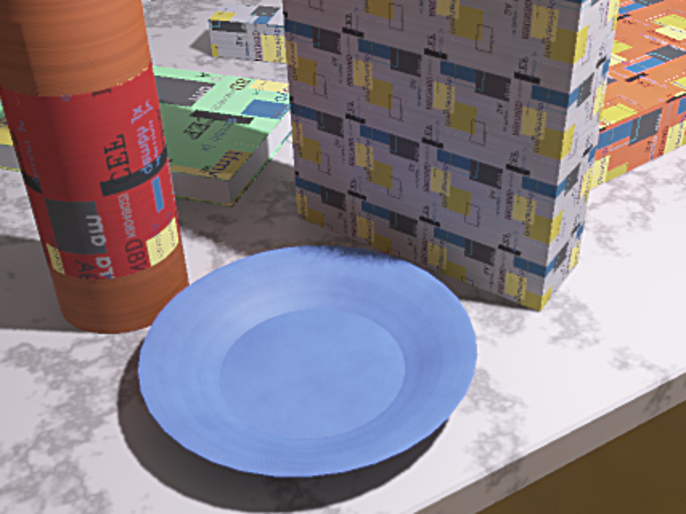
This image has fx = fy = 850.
Prompt: Give an estimate of the distance between the plate located at (307, 360) and the bottle located at (73, 66).
1) 285 millimeters
2) 193 millimeters
Response: 2

Prompt: Is the surface at (502, 225) more than 990 millimeters from where the picture was taken?
1) Yes
2) No
Response: 2

Prompt: Tell me the distance from the camera to the bottle located at (73, 66).
1) 408 millimeters
2) 684 millimeters
3) 1148 millimeters
4) 1927 millimeters
Response: 1

Prompt: I'd like the distance from the camera to the plate located at (307, 360).
1) 272 millimeters
2) 474 millimeters
Response: 2

Prompt: What's the spatial distance between the surface at (285, 285) and the surface at (312, 36)?
1) 73 millimeters
2) 149 millimeters
Response: 2

Prompt: does the surface at (155, 501) sit closer to the lens than the surface at (625, 209) does
1) Yes
2) No
Response: 1

